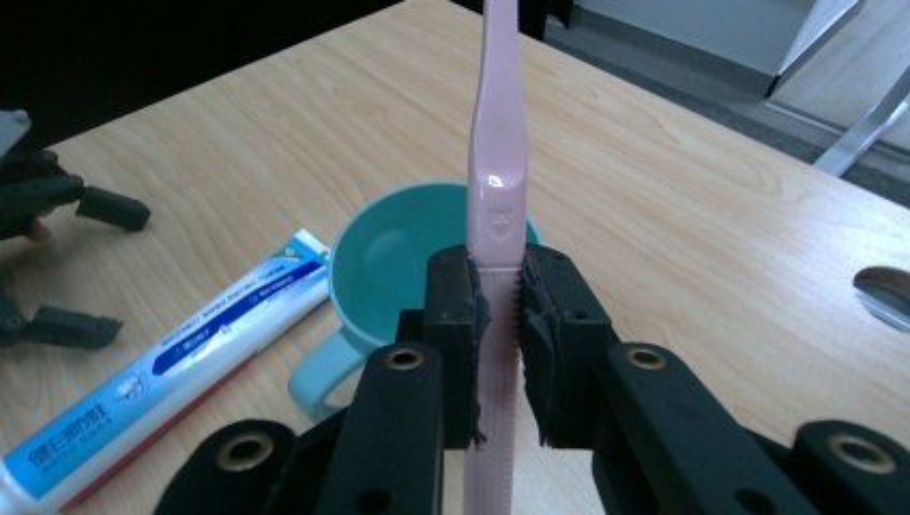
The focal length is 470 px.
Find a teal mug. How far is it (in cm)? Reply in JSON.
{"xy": [413, 222], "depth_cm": 22.2}
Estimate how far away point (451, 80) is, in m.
0.448
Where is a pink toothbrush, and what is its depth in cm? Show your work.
Position in the image: (496, 166)
Opposite edges: (473, 256), (522, 258)
Span in the image = √((522 - 473)² + (258 - 256)²) = 49 px
True span ≈ 1.0 cm
Depth = focal length × true span / span in the image = 470 × 1.0 / 49 = 9.6 cm
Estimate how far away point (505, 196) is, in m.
0.093
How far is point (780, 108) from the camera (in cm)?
134.1
